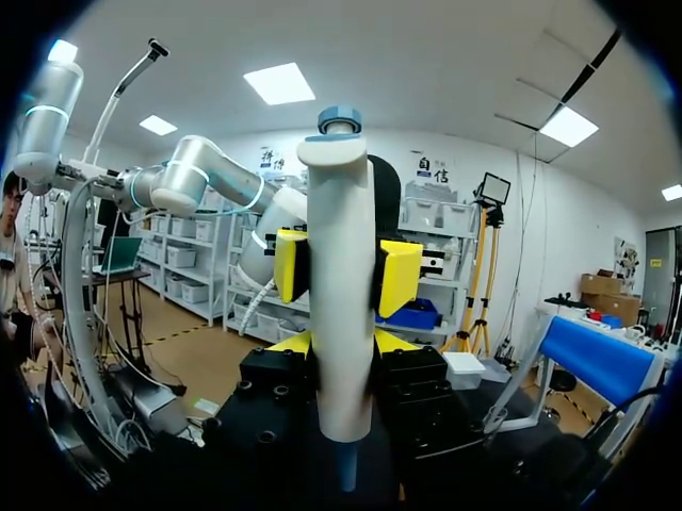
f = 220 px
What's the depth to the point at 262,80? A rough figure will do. 1.6 meters
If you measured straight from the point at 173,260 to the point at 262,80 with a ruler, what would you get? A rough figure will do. 2.5 meters
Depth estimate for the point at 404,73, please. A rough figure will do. 1.4 meters
